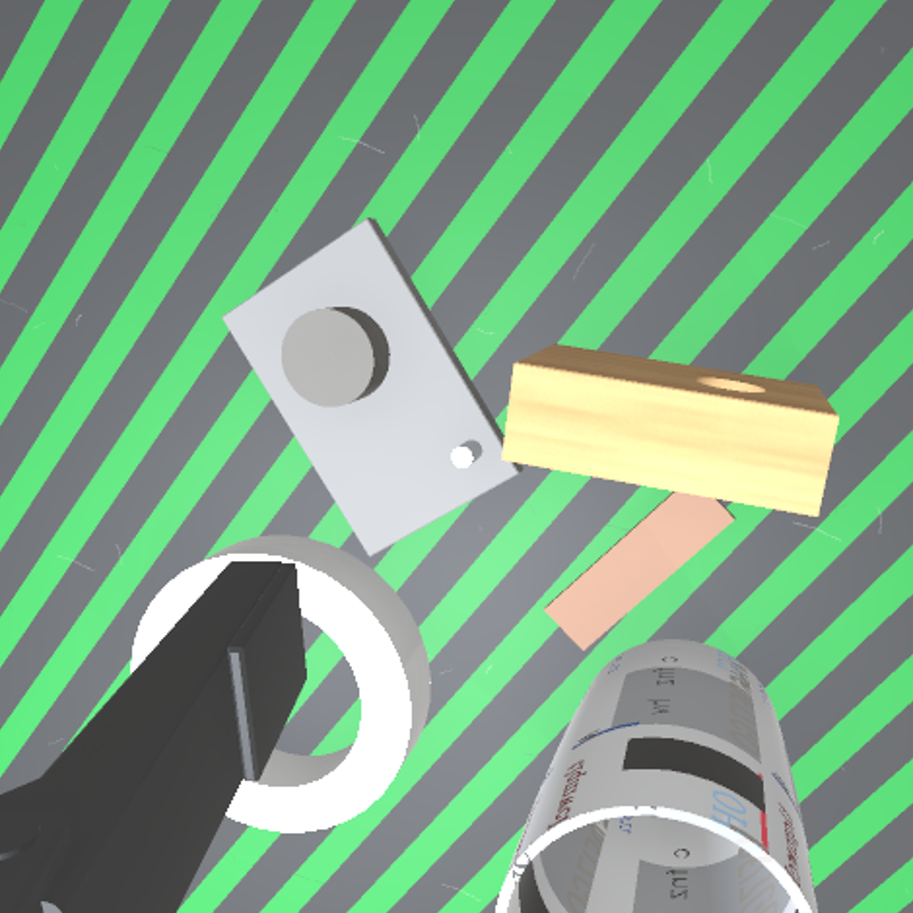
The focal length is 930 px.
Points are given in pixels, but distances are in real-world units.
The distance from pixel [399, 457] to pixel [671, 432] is 118 mm.
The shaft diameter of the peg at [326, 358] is 34 mm.
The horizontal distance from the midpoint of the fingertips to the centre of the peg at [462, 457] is 85 mm.
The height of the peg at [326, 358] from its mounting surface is 16 mm.
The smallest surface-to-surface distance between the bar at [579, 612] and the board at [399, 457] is 43 mm.
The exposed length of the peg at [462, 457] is 13 mm.
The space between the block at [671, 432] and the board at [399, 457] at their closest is 15 mm.
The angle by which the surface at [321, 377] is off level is 0 degrees.
